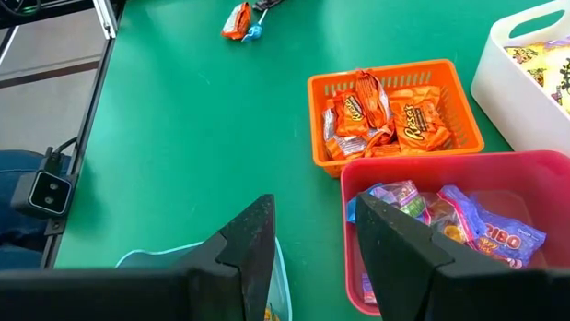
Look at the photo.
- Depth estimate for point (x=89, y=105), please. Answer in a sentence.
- The image puts point (x=89, y=105) at a depth of 0.457 m.
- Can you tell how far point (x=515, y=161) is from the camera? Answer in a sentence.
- As far as I can tell, point (x=515, y=161) is 0.255 m from the camera.
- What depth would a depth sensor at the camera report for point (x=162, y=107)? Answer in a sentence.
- In this image, the depth of point (x=162, y=107) is roughly 0.431 m.
